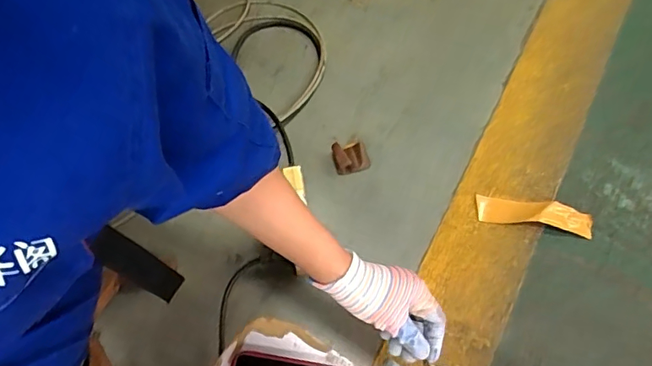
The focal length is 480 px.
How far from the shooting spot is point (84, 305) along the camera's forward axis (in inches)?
16.01

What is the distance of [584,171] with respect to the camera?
0.913 metres

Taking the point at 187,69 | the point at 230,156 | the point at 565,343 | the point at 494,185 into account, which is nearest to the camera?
the point at 187,69

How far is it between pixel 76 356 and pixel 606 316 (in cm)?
78.9

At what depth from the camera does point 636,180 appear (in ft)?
2.961

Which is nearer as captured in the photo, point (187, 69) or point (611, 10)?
point (187, 69)

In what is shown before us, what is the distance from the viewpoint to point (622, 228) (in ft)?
2.850

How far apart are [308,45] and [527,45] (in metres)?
0.461

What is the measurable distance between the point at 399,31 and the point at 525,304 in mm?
588

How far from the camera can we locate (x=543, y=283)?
2.675 ft

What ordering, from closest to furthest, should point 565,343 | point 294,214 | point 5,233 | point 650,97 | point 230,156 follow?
point 5,233 → point 230,156 → point 294,214 → point 565,343 → point 650,97

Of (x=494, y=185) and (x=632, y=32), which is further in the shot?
(x=632, y=32)

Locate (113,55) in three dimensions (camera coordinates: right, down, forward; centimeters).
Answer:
(-7.8, -4.7, 17.7)

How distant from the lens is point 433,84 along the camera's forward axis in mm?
946

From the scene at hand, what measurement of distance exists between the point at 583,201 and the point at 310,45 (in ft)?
2.061

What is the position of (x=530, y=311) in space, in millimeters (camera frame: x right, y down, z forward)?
(338, 213, 797)

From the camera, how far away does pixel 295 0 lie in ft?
3.606

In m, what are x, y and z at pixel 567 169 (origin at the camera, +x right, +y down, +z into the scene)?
(0.458, -0.025, 0.916)

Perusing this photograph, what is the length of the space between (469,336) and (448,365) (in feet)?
0.196

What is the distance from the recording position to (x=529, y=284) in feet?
2.670

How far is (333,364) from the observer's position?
582mm

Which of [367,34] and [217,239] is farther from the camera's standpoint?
[367,34]

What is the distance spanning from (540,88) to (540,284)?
1.338 ft
